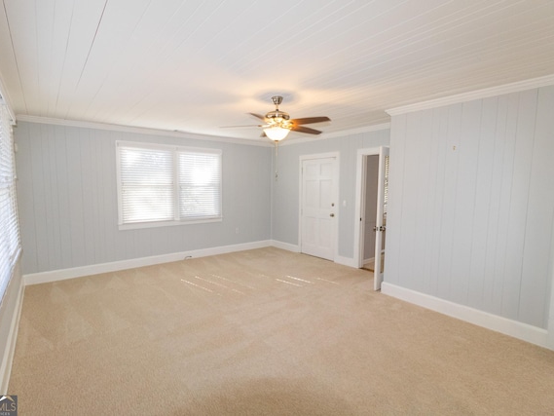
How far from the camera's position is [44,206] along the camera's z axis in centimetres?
425

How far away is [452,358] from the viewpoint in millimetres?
2646

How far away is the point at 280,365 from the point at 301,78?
254 centimetres

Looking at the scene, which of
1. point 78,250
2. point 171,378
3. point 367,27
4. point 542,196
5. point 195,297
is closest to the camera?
point 367,27

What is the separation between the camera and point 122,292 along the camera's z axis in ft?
13.0

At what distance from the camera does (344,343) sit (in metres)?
2.82

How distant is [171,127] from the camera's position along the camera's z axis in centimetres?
490

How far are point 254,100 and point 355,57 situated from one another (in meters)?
1.37

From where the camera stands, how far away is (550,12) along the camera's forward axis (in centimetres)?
173

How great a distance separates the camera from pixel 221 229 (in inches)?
245

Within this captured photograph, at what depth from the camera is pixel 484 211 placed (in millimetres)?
3252

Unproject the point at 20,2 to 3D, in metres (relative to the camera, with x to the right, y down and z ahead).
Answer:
(-1.42, -1.14, 1.56)

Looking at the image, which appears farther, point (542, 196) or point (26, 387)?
point (542, 196)

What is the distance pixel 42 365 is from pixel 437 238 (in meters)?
4.23

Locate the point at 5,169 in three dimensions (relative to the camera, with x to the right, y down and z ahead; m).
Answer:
(-2.73, -0.39, 2.82)

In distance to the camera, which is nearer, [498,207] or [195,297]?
[498,207]

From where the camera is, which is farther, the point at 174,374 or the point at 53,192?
the point at 53,192

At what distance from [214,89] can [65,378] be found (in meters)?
2.84

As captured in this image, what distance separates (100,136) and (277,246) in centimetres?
424

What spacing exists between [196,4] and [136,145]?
3958 millimetres

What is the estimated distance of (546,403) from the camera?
84.3 inches

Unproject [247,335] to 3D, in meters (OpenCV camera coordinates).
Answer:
(-0.30, 1.29, 2.93)

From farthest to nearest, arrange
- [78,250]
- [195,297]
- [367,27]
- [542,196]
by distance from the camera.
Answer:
[78,250] → [195,297] → [542,196] → [367,27]
